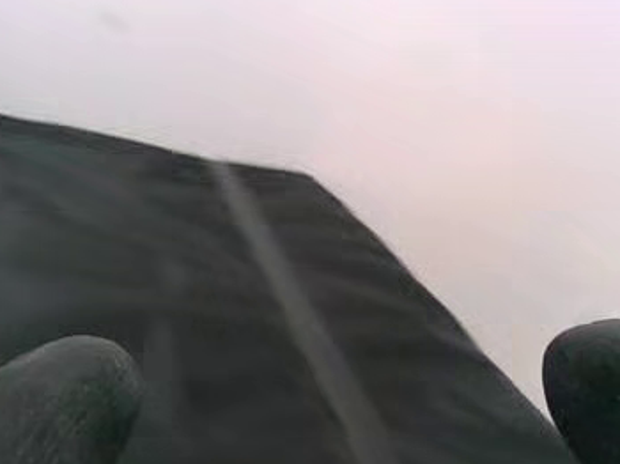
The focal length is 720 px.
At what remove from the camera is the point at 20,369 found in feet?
0.26

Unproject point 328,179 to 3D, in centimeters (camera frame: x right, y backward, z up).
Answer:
(1.7, -71.6, 5.1)

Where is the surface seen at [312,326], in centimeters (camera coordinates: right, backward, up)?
(0.0, -40.0, -5.4)

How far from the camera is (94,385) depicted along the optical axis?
8.2cm

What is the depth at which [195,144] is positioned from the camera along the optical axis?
0.67 m

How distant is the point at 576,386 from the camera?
93mm

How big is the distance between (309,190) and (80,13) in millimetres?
254

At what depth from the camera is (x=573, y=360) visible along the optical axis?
94mm

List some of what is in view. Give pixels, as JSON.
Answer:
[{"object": "black cloth", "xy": [163, 404]}]

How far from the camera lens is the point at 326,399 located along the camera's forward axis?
0.33 meters

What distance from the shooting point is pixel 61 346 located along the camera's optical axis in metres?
0.09

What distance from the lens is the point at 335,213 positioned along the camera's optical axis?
64.0 centimetres
